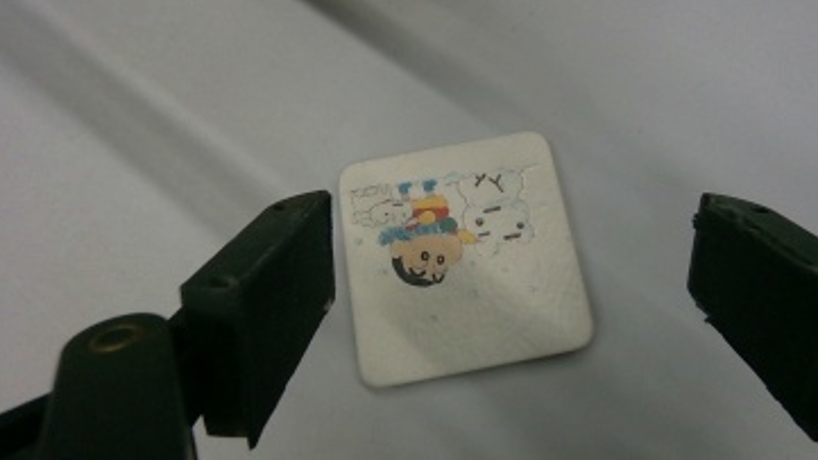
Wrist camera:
| the small cartoon card at pixel (467, 291) grasp width (cm) | 6 |
